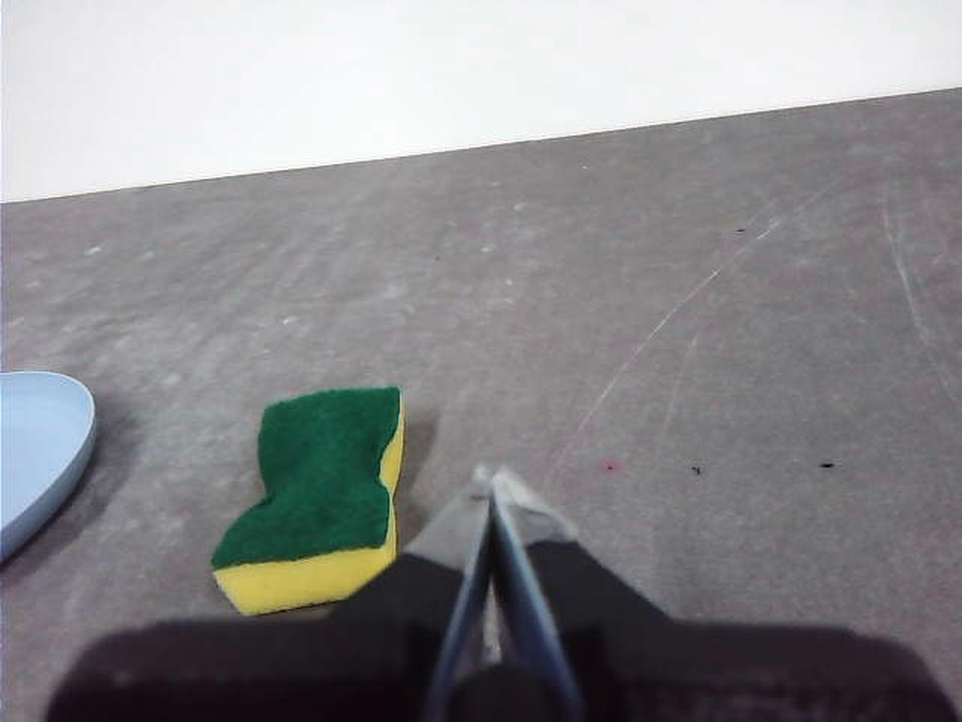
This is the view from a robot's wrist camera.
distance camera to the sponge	25.6 centimeters
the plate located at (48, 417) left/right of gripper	left
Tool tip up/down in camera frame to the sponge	down
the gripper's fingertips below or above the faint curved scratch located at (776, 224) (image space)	below
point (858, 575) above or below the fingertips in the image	below
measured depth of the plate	39.3 centimeters
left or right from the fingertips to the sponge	left
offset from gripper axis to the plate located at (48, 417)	25.6 centimeters left / 10.1 centimeters down
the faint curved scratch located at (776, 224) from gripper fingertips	42.8 centimeters
